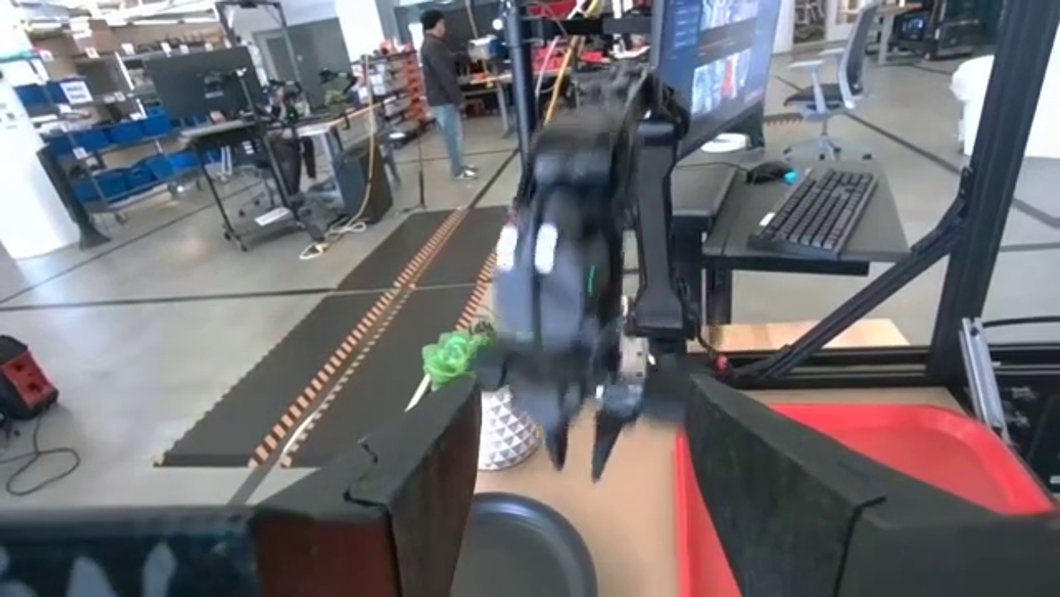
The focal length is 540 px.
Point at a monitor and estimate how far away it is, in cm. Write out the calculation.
Pixel: (196, 92)
Opposite edges: (200, 52), (208, 112)
Span in the image = sqrt((208 - 200)**2 + (112 - 52)**2) = 61 px
Actual span ~ 44.7 cm
Depth = focal length * actual span / span in the image = 540 * 44.7 / 61 = 395.7 cm
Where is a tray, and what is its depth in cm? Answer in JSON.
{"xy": [925, 440], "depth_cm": 65.1}
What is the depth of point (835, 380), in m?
0.757
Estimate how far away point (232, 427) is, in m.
2.417
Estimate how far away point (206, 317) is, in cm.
351.4
